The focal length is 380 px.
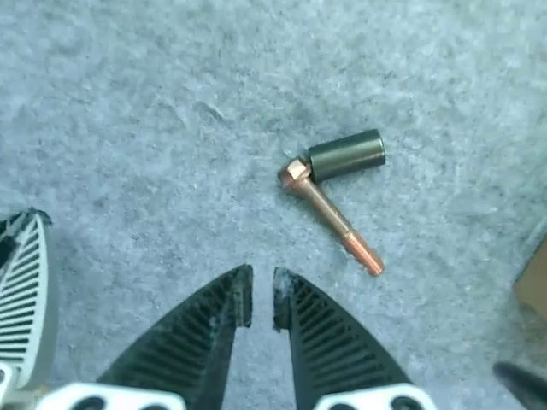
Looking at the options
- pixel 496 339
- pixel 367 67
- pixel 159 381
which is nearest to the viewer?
pixel 159 381

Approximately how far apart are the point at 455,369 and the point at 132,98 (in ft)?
0.746

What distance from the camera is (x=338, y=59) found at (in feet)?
0.607

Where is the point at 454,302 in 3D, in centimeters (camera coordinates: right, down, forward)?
(9.2, 5.2, 20.8)

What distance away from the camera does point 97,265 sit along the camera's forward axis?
0.220 meters

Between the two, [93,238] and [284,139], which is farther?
[93,238]

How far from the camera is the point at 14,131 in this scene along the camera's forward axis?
0.205m

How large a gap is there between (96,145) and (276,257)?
0.112 meters

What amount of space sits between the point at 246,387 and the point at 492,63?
0.217m

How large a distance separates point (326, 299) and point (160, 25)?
0.510 ft

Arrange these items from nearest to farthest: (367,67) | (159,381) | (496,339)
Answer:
(159,381) → (367,67) → (496,339)

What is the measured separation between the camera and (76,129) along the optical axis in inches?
7.97

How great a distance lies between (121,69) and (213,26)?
5.1 centimetres

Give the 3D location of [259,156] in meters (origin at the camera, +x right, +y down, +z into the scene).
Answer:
(-0.012, -0.025, 0.199)

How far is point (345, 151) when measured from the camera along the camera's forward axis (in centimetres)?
18.1

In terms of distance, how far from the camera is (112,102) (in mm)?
198

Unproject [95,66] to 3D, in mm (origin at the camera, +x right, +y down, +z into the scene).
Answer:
(-94, -70, 194)

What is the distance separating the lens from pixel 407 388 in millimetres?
78

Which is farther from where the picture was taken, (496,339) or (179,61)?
(496,339)

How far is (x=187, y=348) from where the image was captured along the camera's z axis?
90 mm

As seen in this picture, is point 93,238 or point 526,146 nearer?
point 526,146

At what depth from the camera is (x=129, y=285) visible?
8.70 inches

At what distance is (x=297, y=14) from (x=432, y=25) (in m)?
0.062
